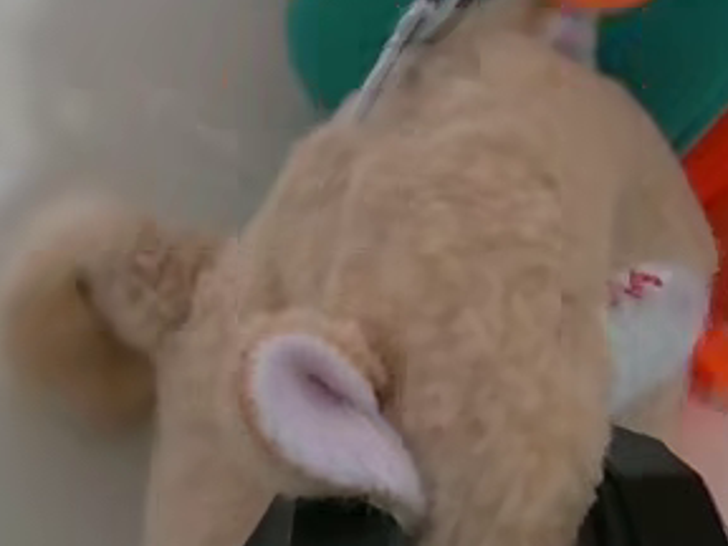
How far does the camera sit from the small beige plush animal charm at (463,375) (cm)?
That's 7.5 centimetres.
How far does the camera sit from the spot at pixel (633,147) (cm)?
That's 10.1 centimetres.
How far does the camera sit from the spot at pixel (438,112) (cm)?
That's 9.4 centimetres.
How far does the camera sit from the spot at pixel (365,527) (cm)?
That's 6.9 centimetres.
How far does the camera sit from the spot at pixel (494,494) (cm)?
That's 7.1 centimetres.
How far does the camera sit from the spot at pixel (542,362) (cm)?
That's 7.5 centimetres.
